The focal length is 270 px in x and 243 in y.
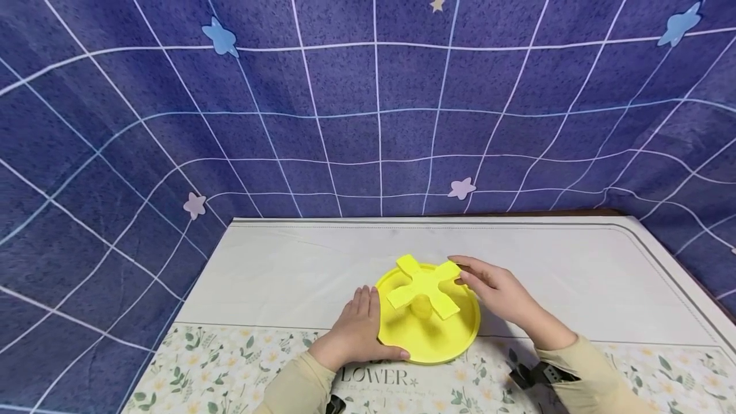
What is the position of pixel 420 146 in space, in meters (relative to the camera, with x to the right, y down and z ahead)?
(0.087, -0.128, 0.529)

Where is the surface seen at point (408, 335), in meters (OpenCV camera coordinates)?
(0.057, 0.245, 0.471)

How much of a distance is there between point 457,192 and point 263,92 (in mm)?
441

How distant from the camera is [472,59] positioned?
0.382m

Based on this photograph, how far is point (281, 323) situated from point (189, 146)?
419 mm

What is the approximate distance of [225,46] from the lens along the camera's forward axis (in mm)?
389

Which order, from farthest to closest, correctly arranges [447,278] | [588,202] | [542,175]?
[588,202], [542,175], [447,278]

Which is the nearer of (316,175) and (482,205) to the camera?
(316,175)

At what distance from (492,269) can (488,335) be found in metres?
0.155

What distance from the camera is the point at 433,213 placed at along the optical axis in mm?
696

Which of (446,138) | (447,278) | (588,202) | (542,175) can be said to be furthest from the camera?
(588,202)

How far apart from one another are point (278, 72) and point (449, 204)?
463 mm

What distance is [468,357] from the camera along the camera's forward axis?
0.445m

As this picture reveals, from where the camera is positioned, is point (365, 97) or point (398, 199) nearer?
point (365, 97)

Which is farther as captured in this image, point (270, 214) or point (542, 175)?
point (270, 214)

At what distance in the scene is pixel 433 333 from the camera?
46.8 centimetres

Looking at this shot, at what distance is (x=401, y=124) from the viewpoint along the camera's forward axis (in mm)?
490

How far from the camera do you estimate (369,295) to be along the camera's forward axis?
1.692 feet

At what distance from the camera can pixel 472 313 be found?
0.490 metres

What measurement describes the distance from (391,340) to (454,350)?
4.10 inches

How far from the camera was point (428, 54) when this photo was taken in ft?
1.290

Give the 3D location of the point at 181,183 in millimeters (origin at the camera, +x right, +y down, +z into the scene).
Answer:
(-401, -54, 568)

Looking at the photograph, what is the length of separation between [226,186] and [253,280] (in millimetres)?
245
